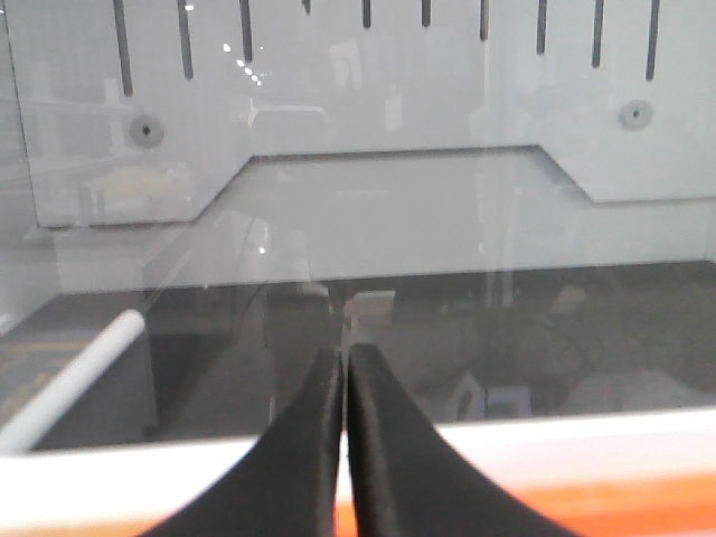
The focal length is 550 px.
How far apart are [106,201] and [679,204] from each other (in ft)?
3.409

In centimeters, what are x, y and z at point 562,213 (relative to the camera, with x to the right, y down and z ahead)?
(40.4, -6.2, 103.6)

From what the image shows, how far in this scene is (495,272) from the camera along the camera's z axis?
40.99 inches

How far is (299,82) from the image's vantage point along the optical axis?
92.2 cm

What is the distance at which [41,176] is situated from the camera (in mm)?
922

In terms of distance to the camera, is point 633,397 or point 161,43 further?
point 161,43

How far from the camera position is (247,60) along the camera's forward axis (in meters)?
0.907

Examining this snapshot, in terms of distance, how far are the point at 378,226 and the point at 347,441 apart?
908 mm

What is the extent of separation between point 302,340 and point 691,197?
2.606 ft

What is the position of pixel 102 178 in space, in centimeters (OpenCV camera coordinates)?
(-40.6, -11.4, 93.1)

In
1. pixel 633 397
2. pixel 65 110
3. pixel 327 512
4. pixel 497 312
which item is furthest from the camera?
pixel 65 110

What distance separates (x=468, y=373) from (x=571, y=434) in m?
0.332

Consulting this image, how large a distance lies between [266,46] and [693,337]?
2.464 ft

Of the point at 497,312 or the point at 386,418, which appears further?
the point at 497,312

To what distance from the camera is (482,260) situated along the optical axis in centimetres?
104.9

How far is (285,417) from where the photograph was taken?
8.5 centimetres

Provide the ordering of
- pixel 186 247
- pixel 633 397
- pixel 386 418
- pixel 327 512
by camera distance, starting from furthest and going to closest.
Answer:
pixel 186 247 > pixel 633 397 > pixel 386 418 > pixel 327 512

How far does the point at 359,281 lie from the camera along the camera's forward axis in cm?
101.2

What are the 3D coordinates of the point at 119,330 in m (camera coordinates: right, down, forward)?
(-0.287, 0.107, 0.709)

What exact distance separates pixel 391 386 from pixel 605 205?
1.061 m

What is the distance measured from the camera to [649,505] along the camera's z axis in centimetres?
30.4

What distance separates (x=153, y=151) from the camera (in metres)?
0.926

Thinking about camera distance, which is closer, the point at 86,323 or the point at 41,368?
the point at 41,368
